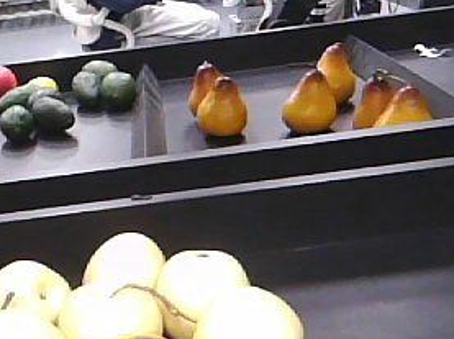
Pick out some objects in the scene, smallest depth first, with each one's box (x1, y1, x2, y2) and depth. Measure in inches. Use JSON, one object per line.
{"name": "pale yellow round fruit", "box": [82, 231, 166, 290], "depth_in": 27.7}
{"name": "green avocado", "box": [31, 97, 75, 134], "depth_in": 50.8}

